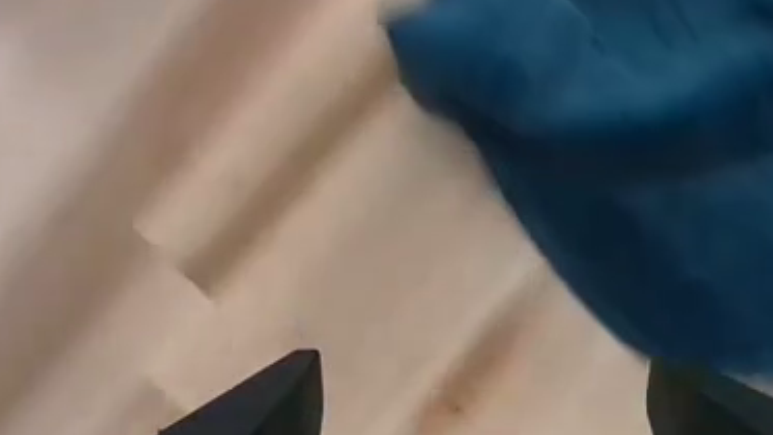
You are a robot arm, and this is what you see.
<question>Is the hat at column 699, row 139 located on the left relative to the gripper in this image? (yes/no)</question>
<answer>No</answer>
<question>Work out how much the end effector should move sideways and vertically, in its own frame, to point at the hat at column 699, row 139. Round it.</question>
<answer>Right 7 cm / up 2 cm</answer>
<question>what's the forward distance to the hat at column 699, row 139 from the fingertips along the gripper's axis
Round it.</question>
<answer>12 cm</answer>
